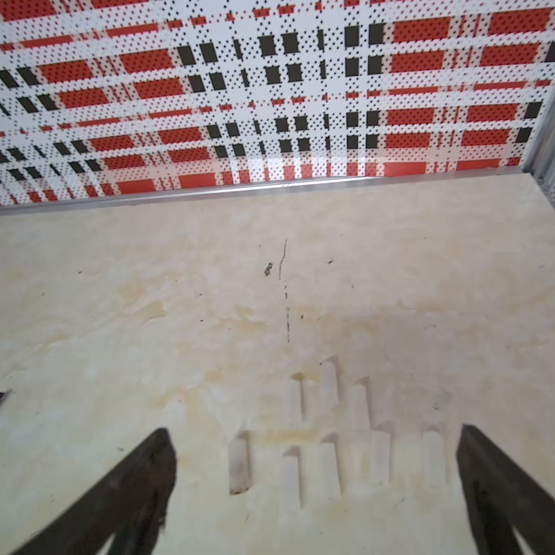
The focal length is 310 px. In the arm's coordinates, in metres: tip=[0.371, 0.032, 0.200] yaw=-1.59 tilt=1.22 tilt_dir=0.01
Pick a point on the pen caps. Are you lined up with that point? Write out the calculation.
Pen caps: at (330, 447)
Going straight down, the gripper lands at: (337, 532)
Offset right in the picture ≈ -0.004 m
Offset up in the picture ≈ 0.055 m
Picture right, in the arm's axes = (cos(yaw), sin(yaw)) = (cos(-1.59), sin(-1.59)) = (-0.019, -1.000)
Picture up, in the arm's axes = (-sin(yaw), cos(yaw)) = (1.000, -0.019)
Move = offset right · picture right + offset up · picture up = -0.004 · (-0.019, -1.000) + 0.055 · (1.000, -0.019) = (0.055, 0.003) m
Goal = tip + move = (0.371, 0.032) + (0.055, 0.003) = (0.426, 0.035) m
Length of the move = √(0.055² + 0.003²) = 0.055 m
Lined up (within 0.02 m)? 0.055 ≥ 0.02, so no
